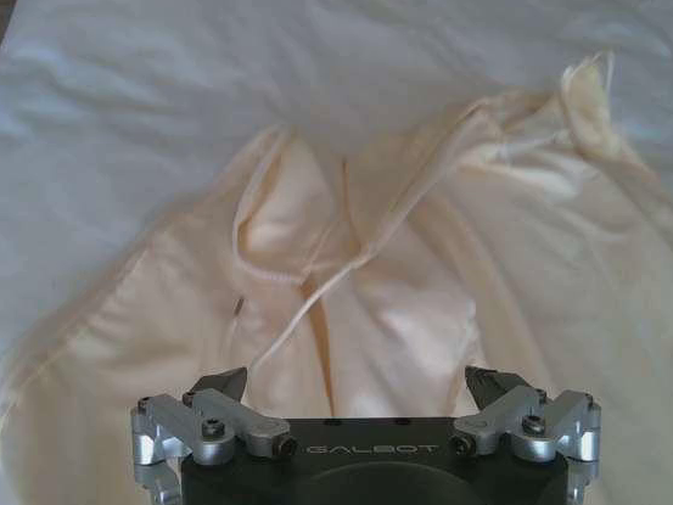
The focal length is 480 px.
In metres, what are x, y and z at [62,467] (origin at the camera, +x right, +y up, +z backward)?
(-0.137, -0.108, -0.233)

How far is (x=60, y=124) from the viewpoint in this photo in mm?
383

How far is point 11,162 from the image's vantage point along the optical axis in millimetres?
353

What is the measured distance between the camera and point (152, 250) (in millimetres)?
322

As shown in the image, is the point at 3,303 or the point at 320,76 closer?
the point at 3,303

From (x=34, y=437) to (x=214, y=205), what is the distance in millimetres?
189

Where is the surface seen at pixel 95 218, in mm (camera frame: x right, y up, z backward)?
(-171, 24, -337)

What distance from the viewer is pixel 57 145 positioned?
1.211 feet

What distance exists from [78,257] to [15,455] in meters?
0.13

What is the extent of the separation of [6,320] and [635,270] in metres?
0.47

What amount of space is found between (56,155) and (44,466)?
0.23 m

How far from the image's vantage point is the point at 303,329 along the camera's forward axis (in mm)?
303

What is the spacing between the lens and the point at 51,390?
0.836 feet

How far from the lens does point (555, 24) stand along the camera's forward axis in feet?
2.17

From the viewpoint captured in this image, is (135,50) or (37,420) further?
(135,50)

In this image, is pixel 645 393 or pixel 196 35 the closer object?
pixel 645 393

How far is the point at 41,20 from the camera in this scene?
460 millimetres

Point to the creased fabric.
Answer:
(402, 285)
